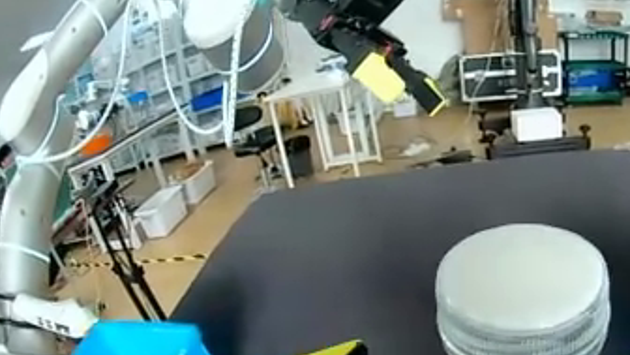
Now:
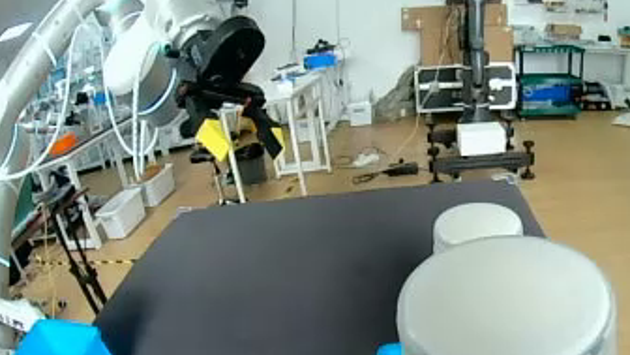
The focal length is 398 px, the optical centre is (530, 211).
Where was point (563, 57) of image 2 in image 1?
[606, 43]
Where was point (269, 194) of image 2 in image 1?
[317, 186]
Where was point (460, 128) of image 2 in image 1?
[515, 114]
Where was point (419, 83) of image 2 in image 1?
[464, 72]
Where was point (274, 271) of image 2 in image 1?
[413, 244]
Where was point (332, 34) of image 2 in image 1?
hidden
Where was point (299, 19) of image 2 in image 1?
hidden
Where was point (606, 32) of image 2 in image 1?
out of view
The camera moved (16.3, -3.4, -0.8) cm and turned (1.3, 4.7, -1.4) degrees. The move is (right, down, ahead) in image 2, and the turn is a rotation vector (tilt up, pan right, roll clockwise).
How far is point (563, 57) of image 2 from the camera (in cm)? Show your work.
Same point in image 1: (606, 43)
Lens distortion: too large to triangulate
Depth by eye ≈ 404.9 cm
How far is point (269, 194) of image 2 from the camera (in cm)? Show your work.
Same point in image 1: (317, 186)
Lens distortion: too large to triangulate
Depth by eye ≈ 230.8 cm
